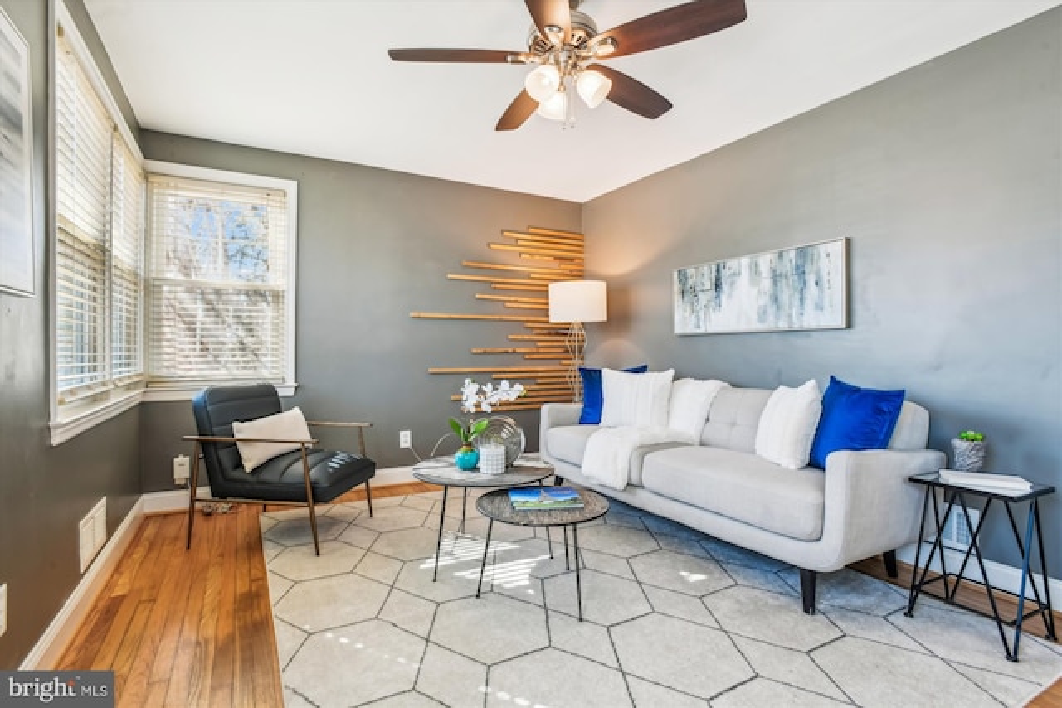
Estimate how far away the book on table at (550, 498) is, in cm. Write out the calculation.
Edges: (508, 498), (581, 498)
Physical size ≈ 31.6 cm
Size in pixels = 581 - 508 = 73 px
Focal length ≈ 530 px
Distance = focal length · physical size / size in pixels = 530 · 31.6 / 73 = 229.4 cm
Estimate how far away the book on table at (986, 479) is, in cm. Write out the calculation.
Edges: (939, 477), (1032, 485)
Physical size ≈ 35.8 cm
Size in pixels = √((1032 - 939)² + (485 - 477)²) = 93 px
Distance = focal length · physical size / size in pixels = 530 · 35.8 / 93 = 204.0 cm
